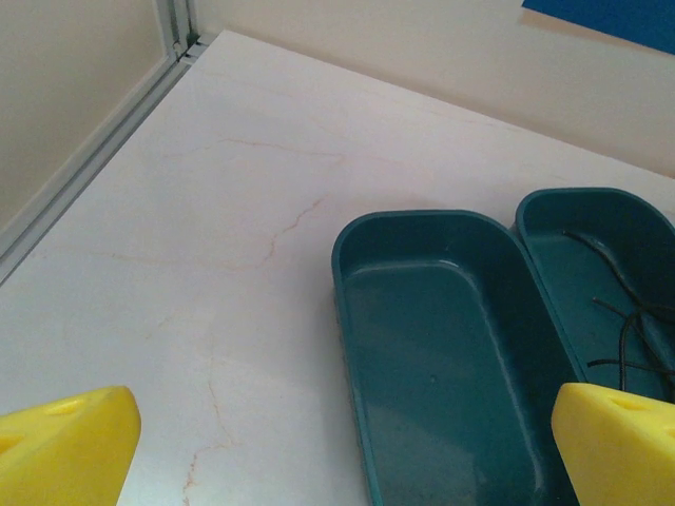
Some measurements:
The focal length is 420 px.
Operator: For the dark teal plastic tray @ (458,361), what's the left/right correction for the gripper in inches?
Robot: 3.8 right
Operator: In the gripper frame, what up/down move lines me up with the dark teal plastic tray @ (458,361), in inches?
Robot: 6.2 down
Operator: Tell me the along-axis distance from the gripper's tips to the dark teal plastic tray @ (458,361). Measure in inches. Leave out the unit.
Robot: 8.0
